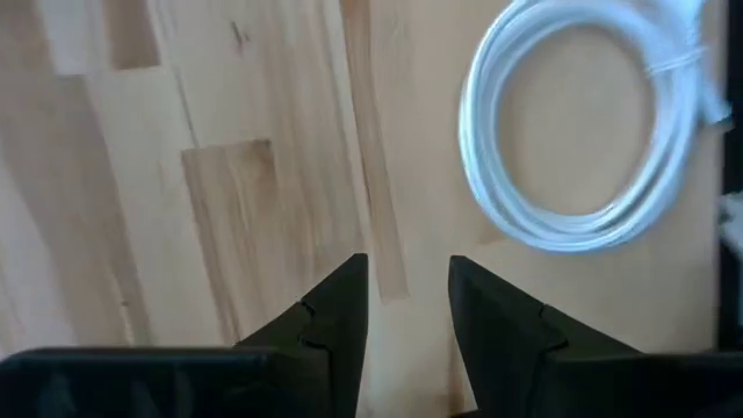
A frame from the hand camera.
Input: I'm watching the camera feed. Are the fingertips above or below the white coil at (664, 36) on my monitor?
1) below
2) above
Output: 1
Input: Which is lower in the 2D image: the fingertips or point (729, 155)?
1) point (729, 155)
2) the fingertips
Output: 2
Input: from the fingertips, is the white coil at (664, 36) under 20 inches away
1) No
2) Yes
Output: 2
